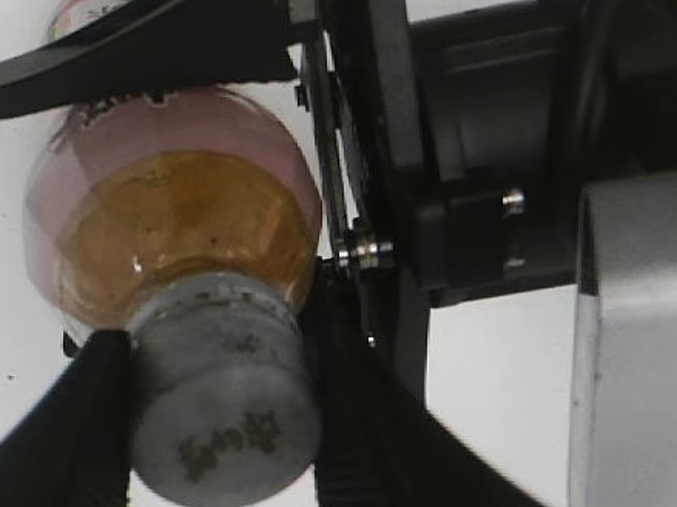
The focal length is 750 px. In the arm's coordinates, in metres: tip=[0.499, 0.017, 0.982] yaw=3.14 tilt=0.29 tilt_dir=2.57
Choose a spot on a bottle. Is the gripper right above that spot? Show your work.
Bottle: at (175, 201)
Where the gripper would land: (227, 392)
Gap right in the picture ≈ -0.002 m
Gap up in the picture ≈ 0.021 m
Picture right, in the arm's axes = (cos(yaw), sin(yaw)) = (cos(3.14), sin(3.14)) = (-1.000, 0.002)
Picture up, in the arm's axes = (-sin(yaw), cos(yaw)) = (-0.002, -1.000)
Move = gap right × picture right + gap up × picture up = -0.002 × (-1.000, 0.002) + 0.021 × (-0.002, -1.000) = (0.002, -0.021) m
Target = tip + move = (0.499, 0.017) + (0.002, -0.021) = (0.501, -0.004) m
Distance to move = √(0.002² + (-0.021)²) = 0.021 m
Lined up (within 0.02 m)? 0.021 ≥ 0.02, so no
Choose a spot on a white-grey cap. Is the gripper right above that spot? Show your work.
White-grey cap: at (225, 432)
Where the gripper would land: (227, 392)
Gap right in the picture ≈ -0.004 m
Gap up in the picture ≈ 0.008 m, after correcting for the viewing angle (in raw pixels, the point is below the landing spot)
Picture right, in the arm's axes = (cos(yaw), sin(yaw)) = (cos(3.14), sin(3.14)) = (-1.000, 0.002)
Picture up, in the arm's axes = (-sin(yaw), cos(yaw)) = (-0.002, -1.000)
Move = gap right × picture right + gap up × picture up = -0.004 × (-1.000, 0.002) + 0.008 × (-0.002, -1.000) = (0.004, -0.008) m
Target = tip + move = (0.499, 0.017) + (0.004, -0.008) = (0.503, 0.009) m
Distance to move = √(0.004² + (-0.008)²) = 0.009 m
Lined up (within 0.02 m)? 0.009 < 0.02, so yes
